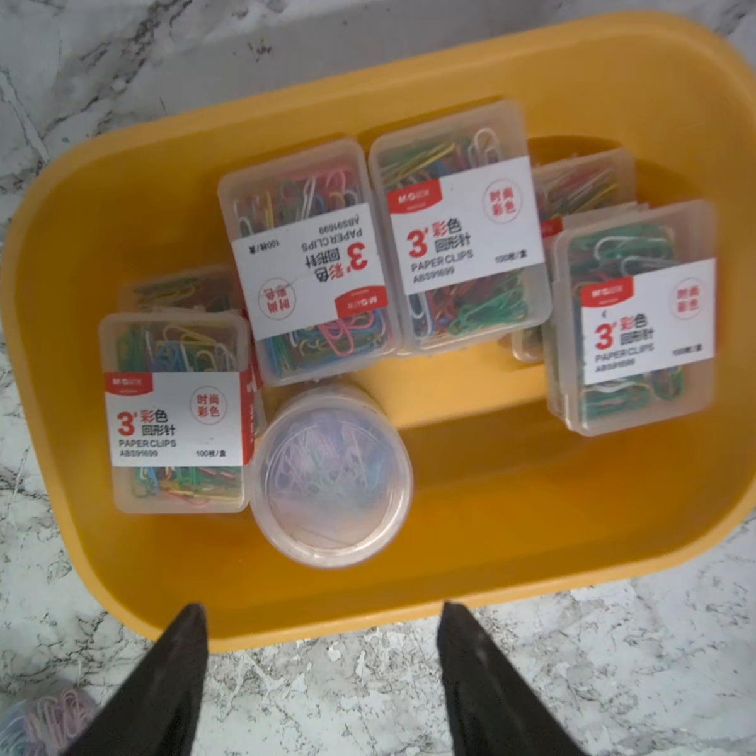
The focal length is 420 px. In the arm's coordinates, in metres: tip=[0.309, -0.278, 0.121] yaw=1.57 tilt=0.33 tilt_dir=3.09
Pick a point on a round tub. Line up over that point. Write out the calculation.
Round tub: at (329, 475)
Spot straight below the gripper: (313, 513)
Error right in the image: about 0.006 m
Error up in the image: about 0.013 m
Image right, in the arm's axes = (cos(yaw), sin(yaw)) = (cos(1.57), sin(1.57)) = (0.001, 1.000)
Image up, in the arm's axes = (-sin(yaw), cos(yaw)) = (-1.000, 0.001)
Move = error right * image right + error up * image up = 0.006 * (0.001, 1.000) + 0.013 * (-1.000, 0.001) = (-0.013, 0.006) m
Goal = tip + move = (0.309, -0.278) + (-0.013, 0.006) = (0.296, -0.272) m
Length of the move = sqrt((-0.013)^2 + 0.006^2) = 0.014 m
Lined up already (within 0.02 m)? 0.014 < 0.02, so yes
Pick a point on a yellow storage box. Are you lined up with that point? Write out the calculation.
Yellow storage box: at (720, 457)
Spot straight below the gripper: (313, 513)
Error right in the image: about 0.140 m
Error up in the image: about 0.020 m
Image right, in the arm's axes = (cos(yaw), sin(yaw)) = (cos(1.57), sin(1.57)) = (0.001, 1.000)
Image up, in the arm's axes = (-sin(yaw), cos(yaw)) = (-1.000, 0.001)
Move = error right * image right + error up * image up = 0.140 * (0.001, 1.000) + 0.020 * (-1.000, 0.001) = (-0.020, 0.140) m
Goal = tip + move = (0.309, -0.278) + (-0.020, 0.140) = (0.289, -0.138) m
Length of the move = sqrt((-0.020)^2 + 0.140^2) = 0.141 m
Lined up (within 0.02 m)? 0.141 >= 0.02, so no
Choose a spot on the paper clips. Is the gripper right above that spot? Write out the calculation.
Paper clips: at (459, 221)
Spot straight below the gripper: (313, 513)
Error right in the image: about 0.047 m
Error up in the image: about 0.093 m
Image right, in the arm's axes = (cos(yaw), sin(yaw)) = (cos(1.57), sin(1.57)) = (0.001, 1.000)
Image up, in the arm's axes = (-sin(yaw), cos(yaw)) = (-1.000, 0.001)
Move = error right * image right + error up * image up = 0.047 * (0.001, 1.000) + 0.093 * (-1.000, 0.001) = (-0.093, 0.047) m
Goal = tip + move = (0.309, -0.278) + (-0.093, 0.047) = (0.216, -0.231) m
Length of the move = sqrt((-0.093)^2 + 0.047^2) = 0.104 m
Lined up (within 0.02 m)? 0.104 >= 0.02, so no
